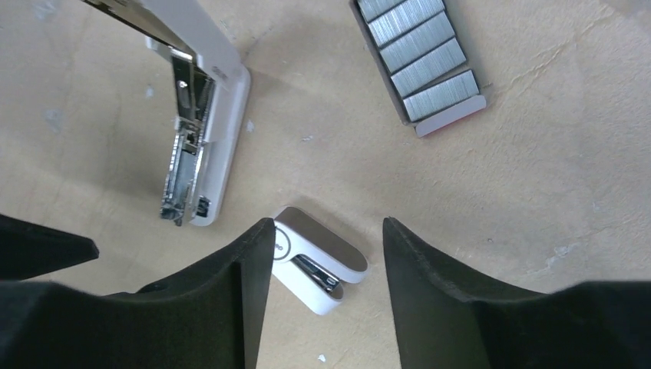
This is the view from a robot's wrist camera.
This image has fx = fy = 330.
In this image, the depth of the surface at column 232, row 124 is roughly 0.191 m.
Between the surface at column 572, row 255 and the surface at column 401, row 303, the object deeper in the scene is the surface at column 572, row 255.
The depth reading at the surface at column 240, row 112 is 0.192 m.
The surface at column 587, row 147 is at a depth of 0.162 m.
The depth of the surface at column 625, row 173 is 0.161 m.
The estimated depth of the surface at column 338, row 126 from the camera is 0.188 m.
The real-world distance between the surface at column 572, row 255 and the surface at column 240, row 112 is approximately 0.199 m.
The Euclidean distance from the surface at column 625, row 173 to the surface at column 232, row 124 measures 0.205 m.
